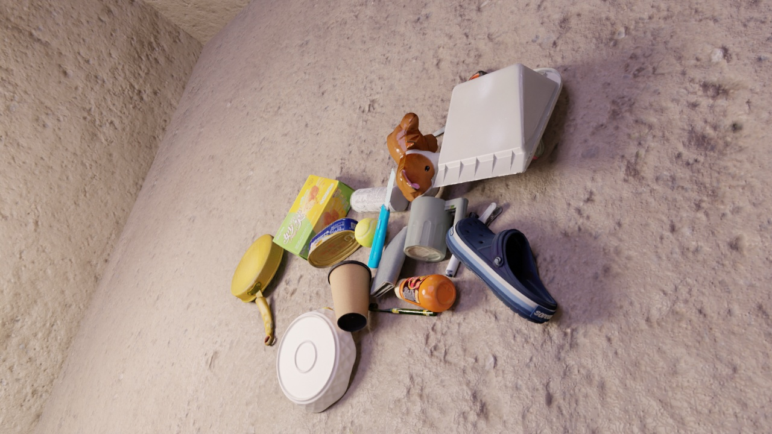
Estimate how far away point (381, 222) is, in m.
1.138
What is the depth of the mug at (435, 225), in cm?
104.5
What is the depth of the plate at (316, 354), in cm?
112.2
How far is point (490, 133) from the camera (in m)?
0.962
